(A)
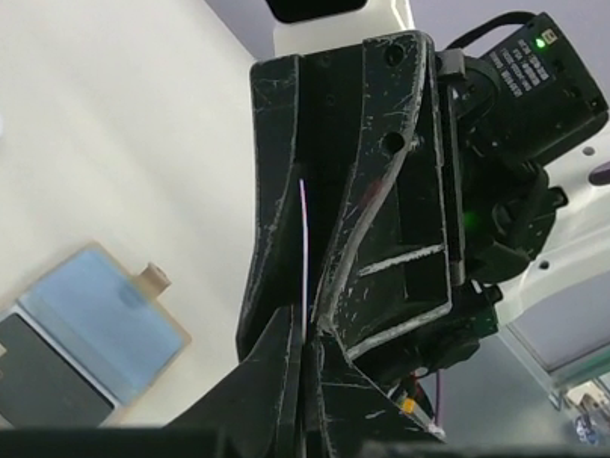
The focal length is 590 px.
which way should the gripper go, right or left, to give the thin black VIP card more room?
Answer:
right
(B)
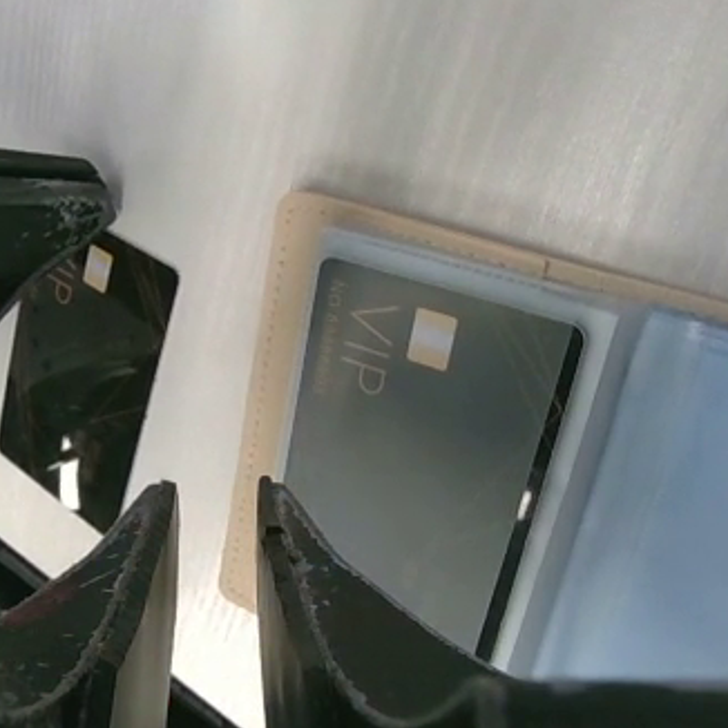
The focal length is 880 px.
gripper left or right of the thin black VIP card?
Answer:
right
